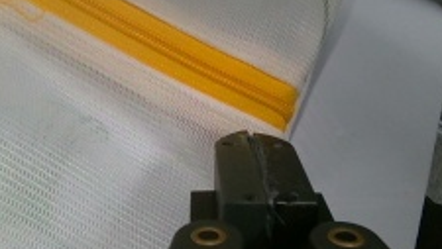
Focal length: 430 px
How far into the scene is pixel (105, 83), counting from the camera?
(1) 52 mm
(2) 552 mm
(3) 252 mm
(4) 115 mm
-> (4) 115 mm
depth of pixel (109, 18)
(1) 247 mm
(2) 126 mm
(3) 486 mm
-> (2) 126 mm
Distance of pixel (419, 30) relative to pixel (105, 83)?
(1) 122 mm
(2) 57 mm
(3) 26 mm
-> (1) 122 mm
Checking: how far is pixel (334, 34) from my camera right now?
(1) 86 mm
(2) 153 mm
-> (2) 153 mm
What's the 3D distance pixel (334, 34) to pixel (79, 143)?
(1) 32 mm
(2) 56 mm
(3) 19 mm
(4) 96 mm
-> (4) 96 mm
